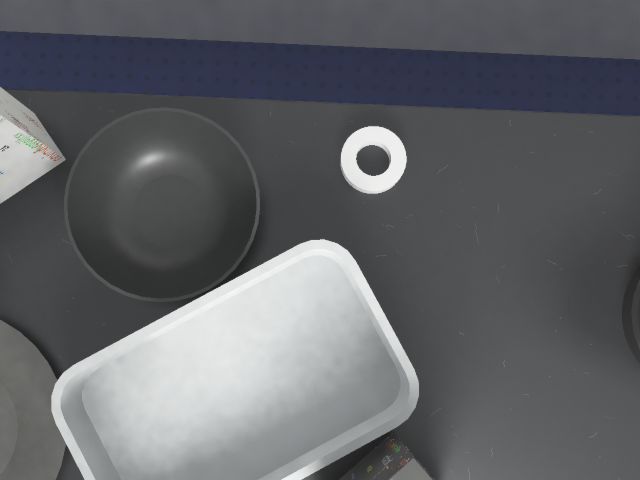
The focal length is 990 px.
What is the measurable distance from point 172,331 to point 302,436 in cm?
15.2

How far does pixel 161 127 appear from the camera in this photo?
88.4cm

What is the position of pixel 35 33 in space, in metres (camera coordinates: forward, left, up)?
(1.773, 0.511, 0.371)

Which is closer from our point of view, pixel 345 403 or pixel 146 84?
pixel 345 403

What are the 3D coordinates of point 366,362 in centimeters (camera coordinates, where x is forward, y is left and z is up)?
(89.9, -4.2, -11.2)

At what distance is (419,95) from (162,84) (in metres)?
0.462

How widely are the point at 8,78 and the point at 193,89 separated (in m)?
0.331

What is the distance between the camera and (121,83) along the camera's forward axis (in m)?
1.768

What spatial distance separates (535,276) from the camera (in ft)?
2.989

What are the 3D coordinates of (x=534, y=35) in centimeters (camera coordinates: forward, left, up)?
(166.8, -36.3, 34.6)

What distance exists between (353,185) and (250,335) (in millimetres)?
166

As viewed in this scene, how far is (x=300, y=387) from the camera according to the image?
89.6 centimetres

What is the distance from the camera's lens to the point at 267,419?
89.3 centimetres

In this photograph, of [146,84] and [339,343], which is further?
[146,84]

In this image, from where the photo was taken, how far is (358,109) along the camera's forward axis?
0.921 meters

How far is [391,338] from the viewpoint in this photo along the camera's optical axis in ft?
2.697

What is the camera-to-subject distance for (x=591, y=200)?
91.8cm

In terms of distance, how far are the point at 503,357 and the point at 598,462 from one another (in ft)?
0.419

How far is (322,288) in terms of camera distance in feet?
2.966

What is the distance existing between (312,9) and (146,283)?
824 mm
